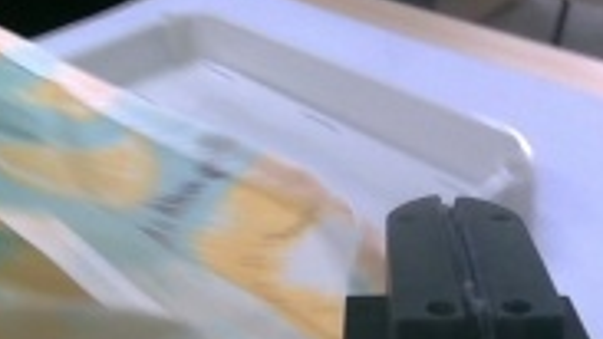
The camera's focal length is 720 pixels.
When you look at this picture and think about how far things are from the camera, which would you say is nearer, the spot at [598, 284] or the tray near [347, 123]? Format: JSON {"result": "spot at [598, 284]"}
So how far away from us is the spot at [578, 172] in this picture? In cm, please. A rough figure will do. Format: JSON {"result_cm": 36}
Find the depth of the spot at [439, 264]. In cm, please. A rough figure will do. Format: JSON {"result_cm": 9}
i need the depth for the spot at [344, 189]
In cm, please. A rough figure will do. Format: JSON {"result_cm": 38}
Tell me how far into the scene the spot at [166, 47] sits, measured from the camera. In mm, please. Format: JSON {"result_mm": 541}
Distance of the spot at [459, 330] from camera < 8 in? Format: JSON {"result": true}
